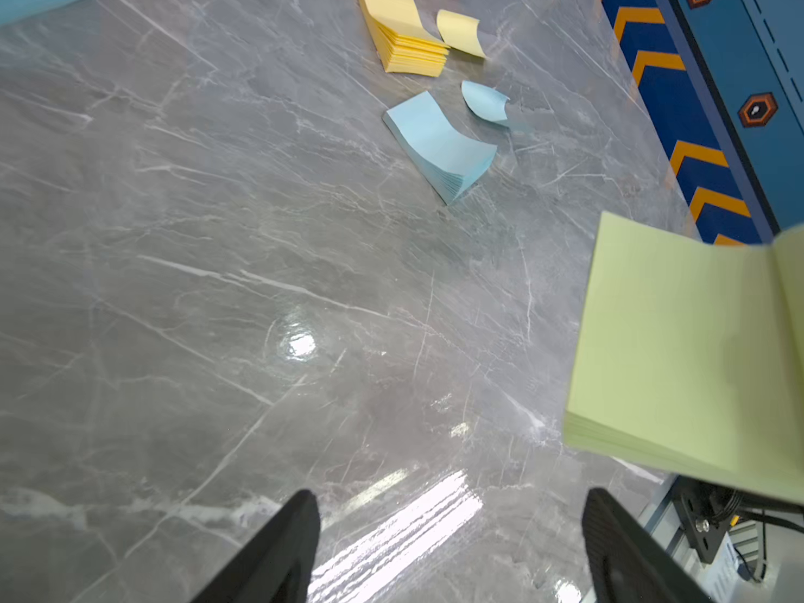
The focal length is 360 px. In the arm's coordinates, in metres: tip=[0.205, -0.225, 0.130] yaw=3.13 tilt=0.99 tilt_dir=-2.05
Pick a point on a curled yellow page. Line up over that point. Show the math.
Curled yellow page: at (456, 26)
Spot straight below the gripper: (321, 482)
Offset right in the image ≈ 0.076 m
Offset up in the image ≈ 0.367 m
Image right, in the arm's axes = (cos(yaw), sin(yaw)) = (cos(3.13), sin(3.13)) = (-1.000, 0.012)
Image up, in the arm's axes = (-sin(yaw), cos(yaw)) = (-0.012, -1.000)
Move = offset right × image right + offset up × image up = 0.076 × (-1.000, 0.012) + 0.367 × (-0.012, -1.000) = (-0.080, -0.366) m
Goal = tip + move = (0.205, -0.225) + (-0.080, -0.366) = (0.125, -0.591) m
Length of the move = √((-0.080)² + (-0.366)²) = 0.375 m
Lined up already (within 0.02 m)? 0.375 ≥ 0.02, so no
